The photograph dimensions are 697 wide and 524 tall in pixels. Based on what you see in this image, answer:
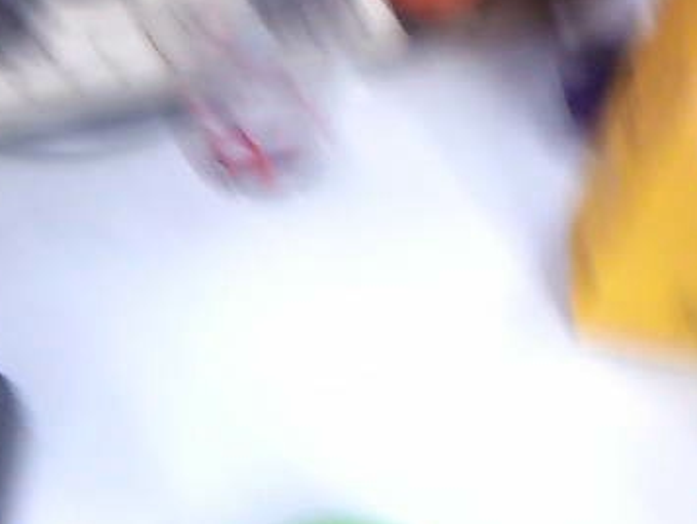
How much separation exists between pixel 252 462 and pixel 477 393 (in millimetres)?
103

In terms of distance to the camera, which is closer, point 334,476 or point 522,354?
point 334,476

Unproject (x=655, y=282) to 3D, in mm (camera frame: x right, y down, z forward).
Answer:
(128, 9, 372)

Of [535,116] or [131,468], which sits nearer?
[131,468]

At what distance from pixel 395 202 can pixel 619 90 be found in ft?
0.41

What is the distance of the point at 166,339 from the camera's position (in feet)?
1.24

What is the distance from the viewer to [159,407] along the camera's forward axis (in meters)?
0.35

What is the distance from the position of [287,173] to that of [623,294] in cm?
17.6

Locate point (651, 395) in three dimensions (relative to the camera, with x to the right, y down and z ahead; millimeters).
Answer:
(134, 59, 396)

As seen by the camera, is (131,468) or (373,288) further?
(373,288)

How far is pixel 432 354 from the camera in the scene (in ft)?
1.29

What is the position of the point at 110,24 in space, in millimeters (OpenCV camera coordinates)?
(-123, -122, 456)

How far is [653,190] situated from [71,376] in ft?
0.79

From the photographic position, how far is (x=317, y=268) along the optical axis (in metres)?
0.42

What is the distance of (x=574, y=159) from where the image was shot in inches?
19.82

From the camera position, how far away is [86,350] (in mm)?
367

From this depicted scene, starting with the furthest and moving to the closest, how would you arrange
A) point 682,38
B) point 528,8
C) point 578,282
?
point 528,8 → point 578,282 → point 682,38

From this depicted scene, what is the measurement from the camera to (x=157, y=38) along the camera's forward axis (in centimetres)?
45.7

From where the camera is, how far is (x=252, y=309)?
1.298 ft

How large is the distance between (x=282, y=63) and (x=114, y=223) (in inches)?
4.31

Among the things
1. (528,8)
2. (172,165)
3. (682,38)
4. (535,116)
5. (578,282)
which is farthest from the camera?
(528,8)

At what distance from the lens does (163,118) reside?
475 millimetres

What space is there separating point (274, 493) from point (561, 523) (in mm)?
112
